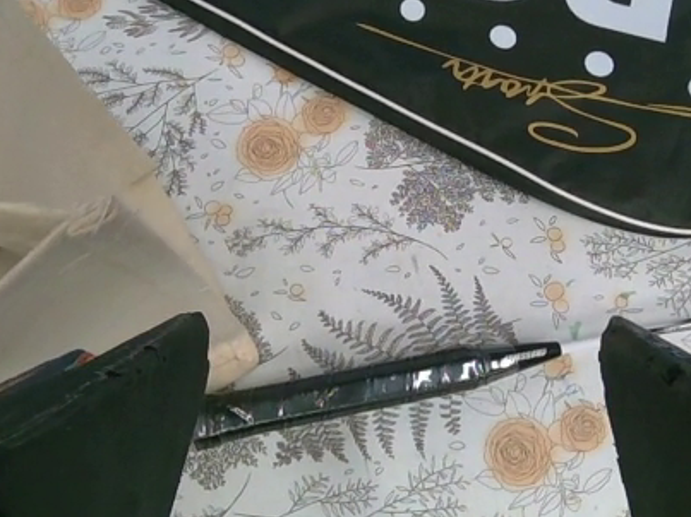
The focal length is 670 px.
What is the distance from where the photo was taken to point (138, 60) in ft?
1.427

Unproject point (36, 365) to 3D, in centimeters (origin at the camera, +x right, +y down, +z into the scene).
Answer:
(-10.1, 3.5, 22.9)

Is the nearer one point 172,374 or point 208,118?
point 172,374

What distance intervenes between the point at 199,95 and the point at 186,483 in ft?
0.763

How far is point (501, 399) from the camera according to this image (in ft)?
1.263

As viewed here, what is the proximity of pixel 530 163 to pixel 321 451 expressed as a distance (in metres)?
0.211

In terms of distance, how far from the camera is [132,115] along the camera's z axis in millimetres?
426

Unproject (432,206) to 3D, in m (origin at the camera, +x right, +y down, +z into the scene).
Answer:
(0.055, -0.033, 0.413)

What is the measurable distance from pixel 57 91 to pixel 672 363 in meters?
0.250

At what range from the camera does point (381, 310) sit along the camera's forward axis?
1.303ft

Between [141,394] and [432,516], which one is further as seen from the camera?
[432,516]

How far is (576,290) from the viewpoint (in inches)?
15.80

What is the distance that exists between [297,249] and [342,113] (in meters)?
0.093

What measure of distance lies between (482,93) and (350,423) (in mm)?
218

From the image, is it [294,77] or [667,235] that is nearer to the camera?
[667,235]

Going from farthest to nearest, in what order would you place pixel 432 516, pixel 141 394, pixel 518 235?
pixel 518 235
pixel 432 516
pixel 141 394

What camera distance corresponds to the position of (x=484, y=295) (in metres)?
0.400

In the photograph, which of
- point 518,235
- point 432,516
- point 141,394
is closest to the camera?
point 141,394

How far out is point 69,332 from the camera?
218mm

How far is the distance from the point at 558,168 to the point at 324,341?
6.97 inches

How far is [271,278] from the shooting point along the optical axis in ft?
1.318

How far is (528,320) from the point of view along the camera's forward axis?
396 millimetres

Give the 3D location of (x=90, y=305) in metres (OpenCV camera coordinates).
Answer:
(-0.074, 0.014, 0.203)
